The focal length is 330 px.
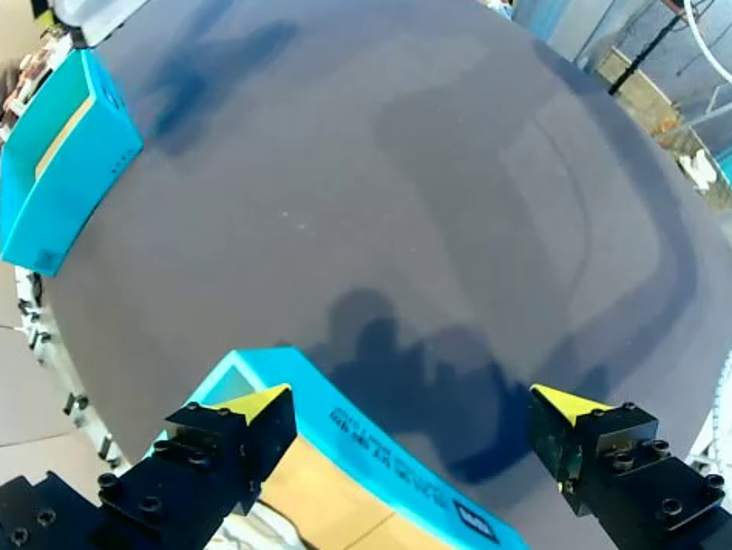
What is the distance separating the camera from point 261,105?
1.355ft

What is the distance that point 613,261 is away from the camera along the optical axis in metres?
0.343

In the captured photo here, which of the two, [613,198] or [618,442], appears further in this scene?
[613,198]

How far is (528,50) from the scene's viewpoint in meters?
0.416

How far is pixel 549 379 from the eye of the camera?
32.4 cm

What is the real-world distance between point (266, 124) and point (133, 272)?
0.279m

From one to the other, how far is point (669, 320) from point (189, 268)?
672mm

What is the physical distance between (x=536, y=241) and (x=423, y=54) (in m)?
0.333

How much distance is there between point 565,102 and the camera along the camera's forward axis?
0.392 m

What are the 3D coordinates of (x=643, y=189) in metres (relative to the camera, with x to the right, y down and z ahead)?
(0.425, -0.134, 0.359)

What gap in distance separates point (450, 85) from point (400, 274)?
0.287m

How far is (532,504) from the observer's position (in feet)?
0.964

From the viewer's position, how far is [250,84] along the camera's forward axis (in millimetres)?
424

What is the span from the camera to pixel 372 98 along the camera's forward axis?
40.4 centimetres

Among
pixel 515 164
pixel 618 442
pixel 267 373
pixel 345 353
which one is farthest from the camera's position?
pixel 515 164

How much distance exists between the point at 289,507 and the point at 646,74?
8.770 ft

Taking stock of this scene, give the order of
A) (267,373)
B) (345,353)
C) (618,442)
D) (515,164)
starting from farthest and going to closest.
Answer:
(515,164), (345,353), (267,373), (618,442)

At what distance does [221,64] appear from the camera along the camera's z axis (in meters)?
0.440

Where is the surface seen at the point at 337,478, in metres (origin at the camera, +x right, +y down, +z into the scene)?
(-0.039, 0.225, 0.314)

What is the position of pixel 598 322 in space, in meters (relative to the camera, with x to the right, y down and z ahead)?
(0.288, 0.062, 0.331)

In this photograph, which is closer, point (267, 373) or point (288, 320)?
point (267, 373)

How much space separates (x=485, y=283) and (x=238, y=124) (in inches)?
15.59
